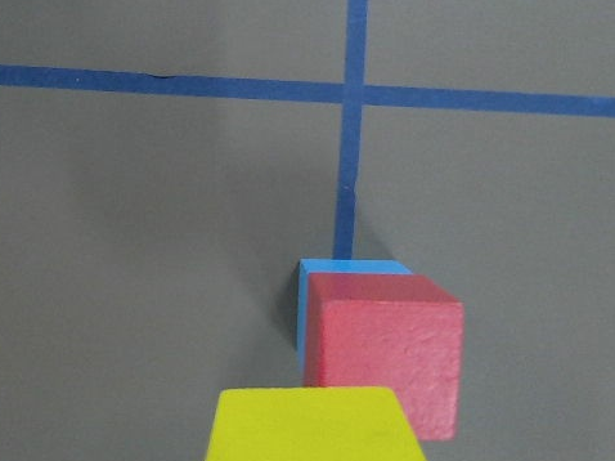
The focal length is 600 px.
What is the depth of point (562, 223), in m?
0.31
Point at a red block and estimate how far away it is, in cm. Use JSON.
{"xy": [387, 330], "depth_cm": 20.8}
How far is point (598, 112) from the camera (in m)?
0.30
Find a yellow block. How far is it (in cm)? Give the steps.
Position in the image: (278, 438)
Endpoints: (210, 439), (416, 439)
Size in pixels = 416 - 210 = 206 px
Physical size ~ 5.0 cm
Depth = focal length * physical size / size in pixels = 600 * 5.0 / 206 = 14.6 cm
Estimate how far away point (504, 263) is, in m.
0.31
